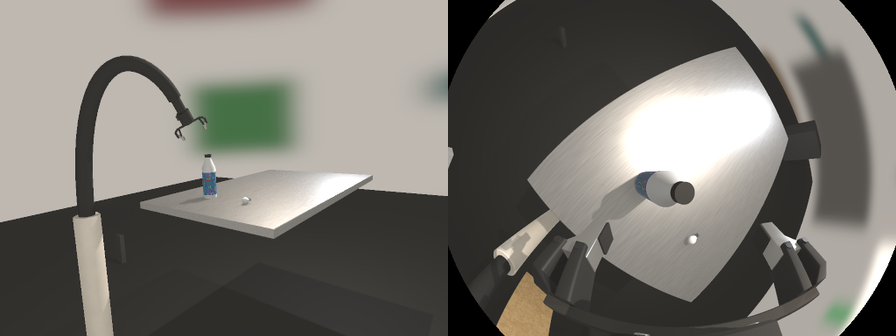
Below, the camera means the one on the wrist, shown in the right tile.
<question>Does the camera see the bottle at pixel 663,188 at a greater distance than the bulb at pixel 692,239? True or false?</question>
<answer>False</answer>
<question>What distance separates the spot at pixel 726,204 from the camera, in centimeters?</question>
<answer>Depth: 47.9 cm.</answer>
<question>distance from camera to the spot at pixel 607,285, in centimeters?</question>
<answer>Somewhere near 100.2 cm.</answer>
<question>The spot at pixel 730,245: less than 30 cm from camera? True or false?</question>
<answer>False</answer>
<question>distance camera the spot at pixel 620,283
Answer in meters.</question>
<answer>The camera is 1.057 m from the spot at pixel 620,283.</answer>
